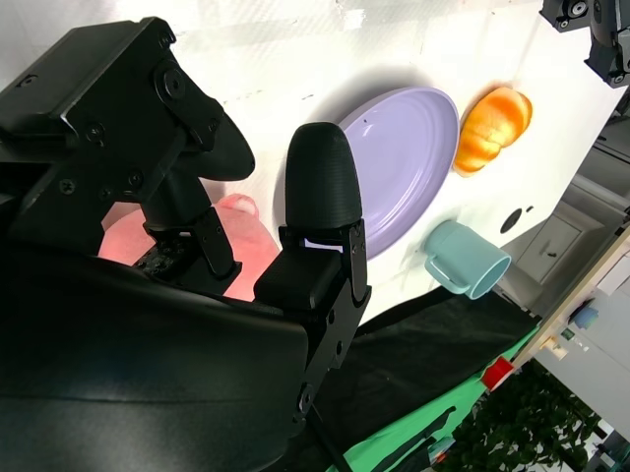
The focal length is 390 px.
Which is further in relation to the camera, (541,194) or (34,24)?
(541,194)

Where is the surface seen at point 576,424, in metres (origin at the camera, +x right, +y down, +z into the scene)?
(2.817, 2.023, 4.177)

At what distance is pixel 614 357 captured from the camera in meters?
2.110

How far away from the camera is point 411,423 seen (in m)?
0.901

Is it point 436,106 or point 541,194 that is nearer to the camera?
point 436,106

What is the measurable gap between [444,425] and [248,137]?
117.8 cm

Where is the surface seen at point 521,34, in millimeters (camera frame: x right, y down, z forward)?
(202, -203, 382)

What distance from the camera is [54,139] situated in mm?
67

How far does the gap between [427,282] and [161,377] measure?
2.112ft

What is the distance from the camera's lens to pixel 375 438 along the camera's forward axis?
0.808 m

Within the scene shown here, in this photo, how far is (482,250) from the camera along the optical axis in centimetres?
50.7

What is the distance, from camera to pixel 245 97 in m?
0.264

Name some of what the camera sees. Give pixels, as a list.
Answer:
- doll (240, 247)

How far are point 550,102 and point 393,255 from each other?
29.0 cm

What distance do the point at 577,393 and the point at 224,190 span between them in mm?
2856

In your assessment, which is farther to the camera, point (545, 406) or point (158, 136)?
point (545, 406)

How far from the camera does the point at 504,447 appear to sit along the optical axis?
422.6 centimetres

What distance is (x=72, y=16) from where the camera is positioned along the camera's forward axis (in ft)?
0.600
